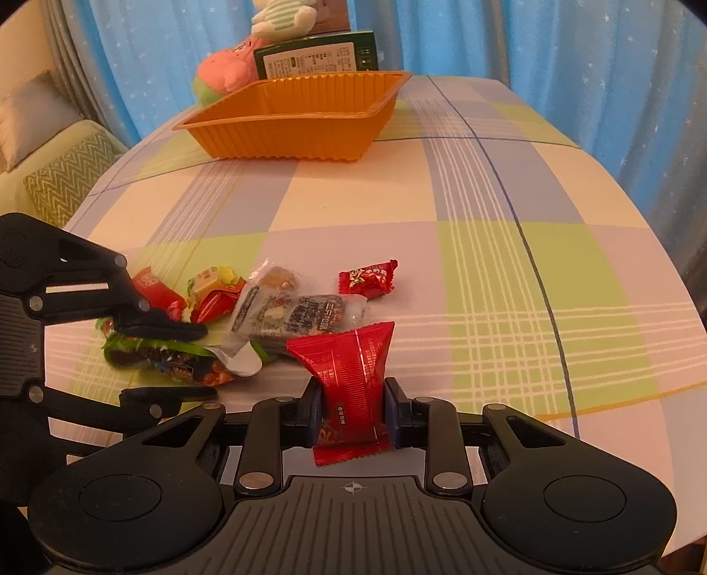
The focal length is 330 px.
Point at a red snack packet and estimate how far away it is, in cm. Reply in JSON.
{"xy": [349, 372], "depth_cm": 12.5}
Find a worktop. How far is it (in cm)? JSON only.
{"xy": [486, 266], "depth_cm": 22.8}
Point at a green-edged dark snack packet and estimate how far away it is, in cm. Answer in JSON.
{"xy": [164, 358], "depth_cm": 17.4}
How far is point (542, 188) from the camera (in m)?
0.285
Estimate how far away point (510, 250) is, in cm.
23.6
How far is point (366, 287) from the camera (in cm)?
20.8
